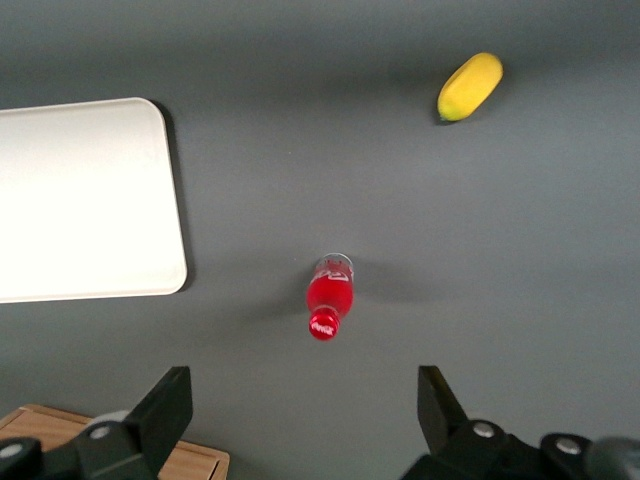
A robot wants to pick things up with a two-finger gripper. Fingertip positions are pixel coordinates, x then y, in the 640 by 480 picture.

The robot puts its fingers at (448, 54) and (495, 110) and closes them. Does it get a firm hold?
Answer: Yes

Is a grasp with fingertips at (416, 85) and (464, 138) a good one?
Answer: No

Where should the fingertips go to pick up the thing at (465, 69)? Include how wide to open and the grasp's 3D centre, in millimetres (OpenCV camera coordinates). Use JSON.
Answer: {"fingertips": [[445, 70], [486, 106]], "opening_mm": 66, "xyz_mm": [169, -182, 458]}

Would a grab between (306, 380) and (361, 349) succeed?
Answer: No

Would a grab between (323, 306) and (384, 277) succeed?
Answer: No

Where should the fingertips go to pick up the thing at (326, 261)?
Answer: [[300, 292], [354, 330]]

